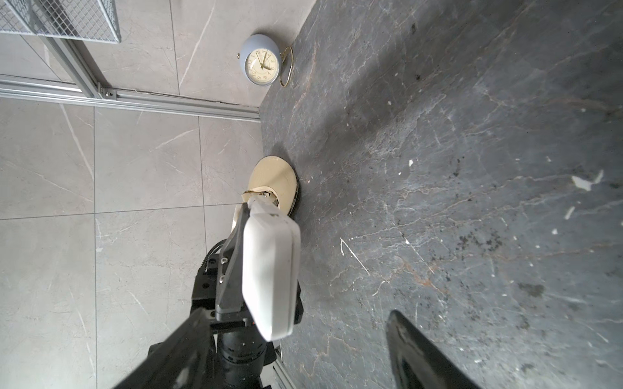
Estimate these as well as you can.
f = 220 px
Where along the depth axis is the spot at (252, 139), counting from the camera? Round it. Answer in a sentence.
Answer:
That's 75 centimeters.
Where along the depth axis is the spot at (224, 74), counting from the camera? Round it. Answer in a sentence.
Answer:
That's 57 centimeters.
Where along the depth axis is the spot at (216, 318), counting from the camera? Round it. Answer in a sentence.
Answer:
That's 18 centimeters.
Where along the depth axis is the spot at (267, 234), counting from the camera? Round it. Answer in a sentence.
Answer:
That's 10 centimeters.
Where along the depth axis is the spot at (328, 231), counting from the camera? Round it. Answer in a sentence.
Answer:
That's 37 centimeters.
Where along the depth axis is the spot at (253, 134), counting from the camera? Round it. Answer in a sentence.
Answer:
That's 75 centimeters.
